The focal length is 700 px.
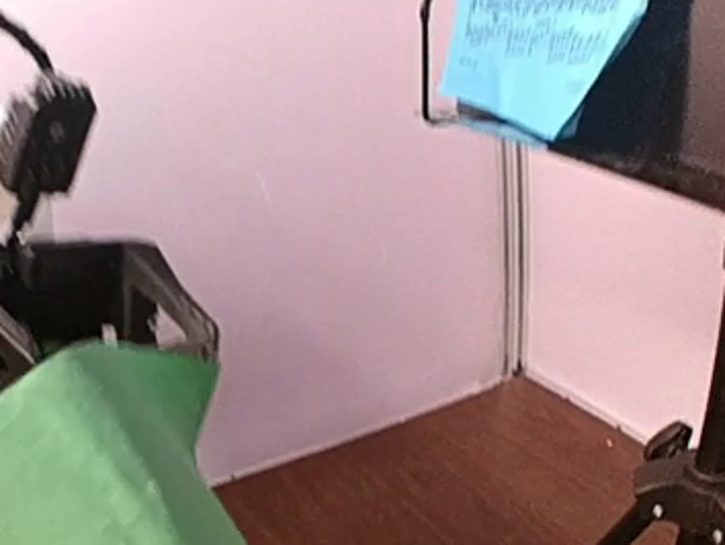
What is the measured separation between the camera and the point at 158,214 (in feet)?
2.349

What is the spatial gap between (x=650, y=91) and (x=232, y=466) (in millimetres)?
720

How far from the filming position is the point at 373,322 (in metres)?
0.889

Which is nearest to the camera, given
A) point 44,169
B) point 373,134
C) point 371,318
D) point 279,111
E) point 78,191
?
point 44,169

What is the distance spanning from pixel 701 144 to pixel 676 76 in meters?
0.025

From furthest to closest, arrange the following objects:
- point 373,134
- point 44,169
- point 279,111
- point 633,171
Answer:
point 373,134
point 279,111
point 44,169
point 633,171

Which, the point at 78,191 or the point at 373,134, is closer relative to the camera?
the point at 78,191

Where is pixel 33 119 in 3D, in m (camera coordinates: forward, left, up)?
(0.260, 0.134, 0.065)

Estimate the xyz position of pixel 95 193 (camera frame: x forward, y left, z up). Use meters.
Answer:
(0.676, 0.273, 0.083)

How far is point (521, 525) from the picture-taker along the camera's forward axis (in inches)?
26.48

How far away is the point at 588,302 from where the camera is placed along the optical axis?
87.7cm

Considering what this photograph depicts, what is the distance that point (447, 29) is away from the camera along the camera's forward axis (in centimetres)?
83.9

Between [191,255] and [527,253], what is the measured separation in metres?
0.473

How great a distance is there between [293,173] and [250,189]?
0.179ft

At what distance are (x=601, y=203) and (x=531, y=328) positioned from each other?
233mm

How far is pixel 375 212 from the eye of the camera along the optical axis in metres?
0.852

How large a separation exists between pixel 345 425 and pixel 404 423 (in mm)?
76

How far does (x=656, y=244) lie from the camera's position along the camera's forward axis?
76.3 cm

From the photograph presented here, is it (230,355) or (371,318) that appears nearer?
(230,355)

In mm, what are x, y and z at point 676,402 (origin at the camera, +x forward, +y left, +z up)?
(764, -377, -149)

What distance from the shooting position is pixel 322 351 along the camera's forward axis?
0.861 metres

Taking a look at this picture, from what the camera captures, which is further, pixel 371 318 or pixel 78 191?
pixel 371 318

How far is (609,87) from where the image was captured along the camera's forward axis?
9.20 inches
